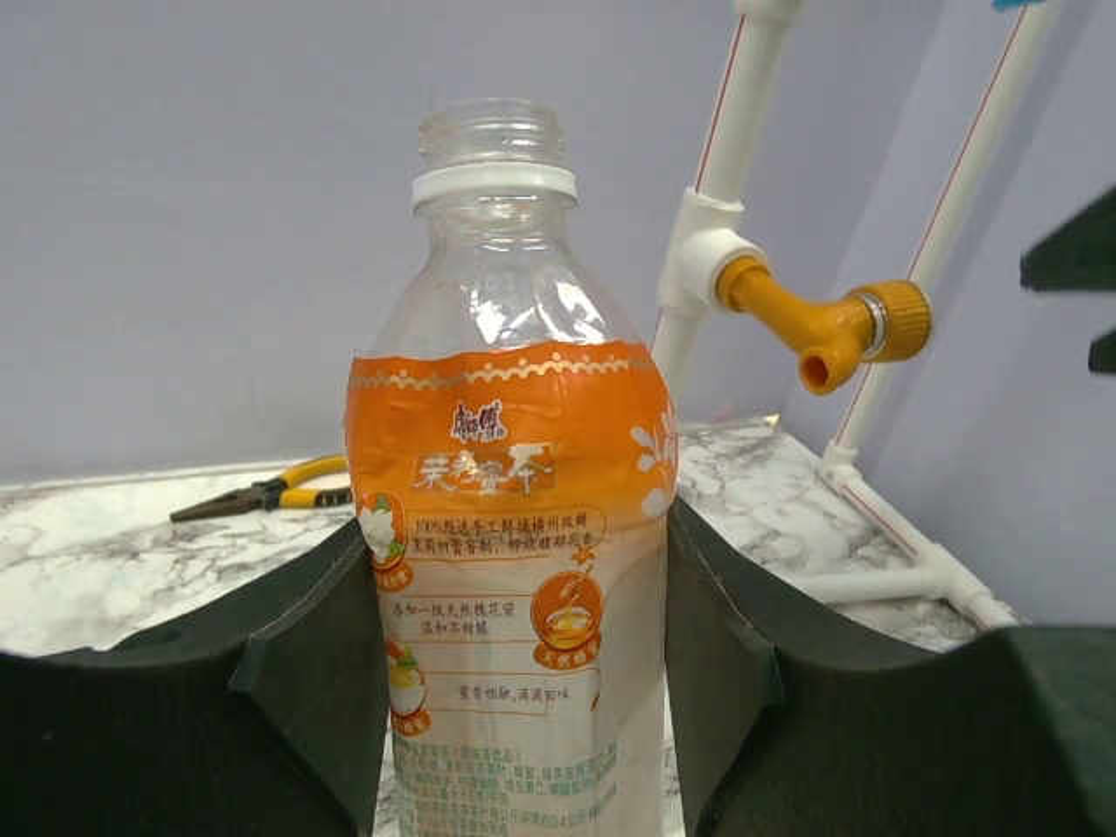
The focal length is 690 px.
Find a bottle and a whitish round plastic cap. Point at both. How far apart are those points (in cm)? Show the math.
Bottle: at (513, 436), depth ≈ 10.3 cm
Whitish round plastic cap: at (478, 175), depth ≈ 11.5 cm
Difference in the image plane ≈ 4.4 cm
Depth difference = 11.5 - 10.3 = 1.2 cm
Straight-line distance = sqrt(difference in the image plane^2 + depth difference^2) = sqrt(4.4^2 + 1.2^2) = 4.6 cm
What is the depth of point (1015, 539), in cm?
69.7
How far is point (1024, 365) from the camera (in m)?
0.677
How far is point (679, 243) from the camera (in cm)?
37.4
